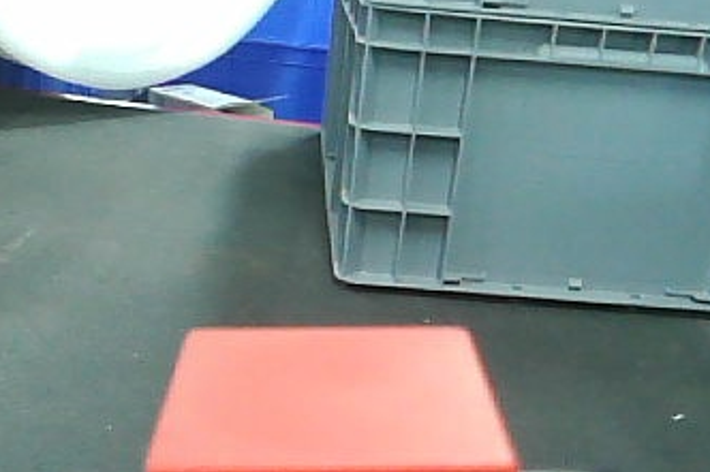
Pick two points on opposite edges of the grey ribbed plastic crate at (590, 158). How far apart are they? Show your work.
Actual size: about 22.5 cm
Edges: (571, 300), (609, 27)
Size in pixels = sqrt((609 - 571)^2 + (300 - 27)^2) = 276 px
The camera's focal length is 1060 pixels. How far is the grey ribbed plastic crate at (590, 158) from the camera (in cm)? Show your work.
Distance = focal length * actual size / size in pixels = 1060 * 22.5 / 276 = 86.4 cm
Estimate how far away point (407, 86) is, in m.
0.84
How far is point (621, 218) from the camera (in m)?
0.87
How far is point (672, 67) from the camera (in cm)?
83.1
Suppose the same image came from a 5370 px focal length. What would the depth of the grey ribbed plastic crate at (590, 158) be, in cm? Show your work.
Distance = focal length * actual size / size in pixels = 5370 * 22.5 / 276 = 437.8 cm
